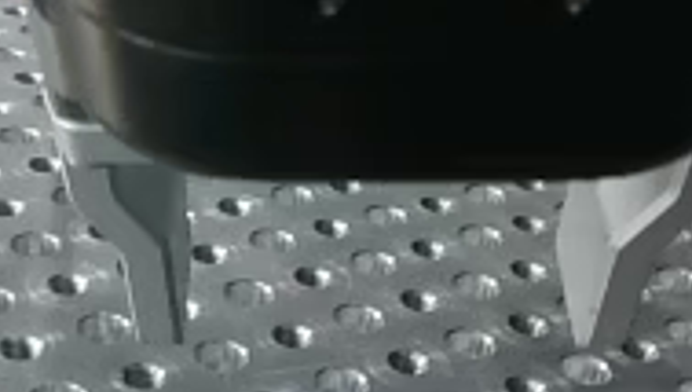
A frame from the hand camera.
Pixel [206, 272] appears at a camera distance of 0.201 metres.
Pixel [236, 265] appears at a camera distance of 0.204 metres.
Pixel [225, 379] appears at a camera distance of 0.174 metres.
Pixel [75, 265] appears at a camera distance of 0.195 metres.
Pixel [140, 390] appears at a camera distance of 0.168 metres.
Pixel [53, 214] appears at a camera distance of 0.210 metres.
